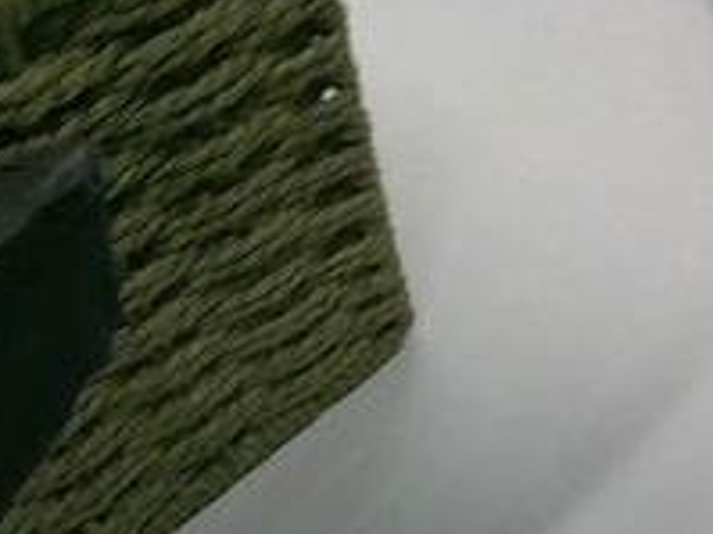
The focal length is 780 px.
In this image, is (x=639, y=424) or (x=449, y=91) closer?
(x=639, y=424)

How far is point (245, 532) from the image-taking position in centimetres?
17.2

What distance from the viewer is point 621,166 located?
23.2 cm

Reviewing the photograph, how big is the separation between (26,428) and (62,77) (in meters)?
0.06

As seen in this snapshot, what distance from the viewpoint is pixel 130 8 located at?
0.384 ft

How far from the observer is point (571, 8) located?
12.00 inches

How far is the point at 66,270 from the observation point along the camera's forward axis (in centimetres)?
8.5

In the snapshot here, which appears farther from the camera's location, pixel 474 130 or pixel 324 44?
pixel 474 130

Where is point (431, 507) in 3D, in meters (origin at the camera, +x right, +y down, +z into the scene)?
(0.016, 0.051, 0.168)

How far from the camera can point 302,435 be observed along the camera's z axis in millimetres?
186

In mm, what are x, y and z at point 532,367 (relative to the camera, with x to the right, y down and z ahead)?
(43, 24, 188)

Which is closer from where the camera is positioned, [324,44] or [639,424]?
[324,44]

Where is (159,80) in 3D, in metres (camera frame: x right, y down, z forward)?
(-0.032, -0.031, 0.127)

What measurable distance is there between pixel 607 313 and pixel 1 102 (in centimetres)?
14.5

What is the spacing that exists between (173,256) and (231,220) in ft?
0.04

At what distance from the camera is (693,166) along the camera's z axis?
227 mm

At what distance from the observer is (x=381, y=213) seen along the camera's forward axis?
17.4 centimetres

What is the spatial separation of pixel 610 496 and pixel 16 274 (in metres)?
0.13

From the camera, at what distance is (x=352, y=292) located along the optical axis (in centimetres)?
17.9

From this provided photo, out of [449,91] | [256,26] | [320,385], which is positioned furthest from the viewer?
[449,91]

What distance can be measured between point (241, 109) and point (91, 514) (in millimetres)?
85

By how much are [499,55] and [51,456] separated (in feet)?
0.70

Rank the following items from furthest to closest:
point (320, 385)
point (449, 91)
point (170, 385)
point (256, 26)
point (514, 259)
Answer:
point (449, 91)
point (514, 259)
point (320, 385)
point (170, 385)
point (256, 26)
